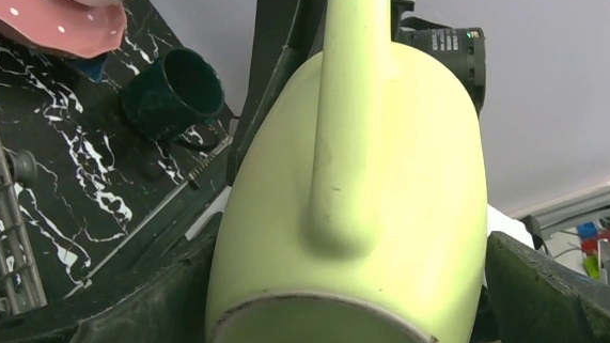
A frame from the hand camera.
Operator: Counting sideways only, which of the pale yellow-green mug at (345, 278) or the dark green mug at (173, 96) sits farther from the left side of the frame?
Robot: the pale yellow-green mug
Operator: If someone wrongly assumed the pale yellow-green mug at (345, 278) and the dark green mug at (173, 96) were equally far from the camera, would they overestimate or underestimate how big the dark green mug at (173, 96) is compared with the pale yellow-green mug at (345, 278)?
Robot: underestimate
Operator: If the dark green mug at (173, 96) gets towed away from the middle of the image, which side goes first, left or right?
Robot: left
Operator: Turn the image upside down: which of the pale yellow-green mug at (345, 278) or the dark green mug at (173, 96) would now appear higher?
Robot: the pale yellow-green mug
Operator: In standard image coordinates, where y grows downward, which of the pale yellow-green mug at (345, 278) or the dark green mug at (173, 96) has the larger y value?
Robot: the pale yellow-green mug
Operator: Which direction should the pale yellow-green mug at (345, 278) be pushed, toward the camera or away from the camera, so it ends up the same distance from the lens as the dark green mug at (173, 96)?
Robot: away from the camera
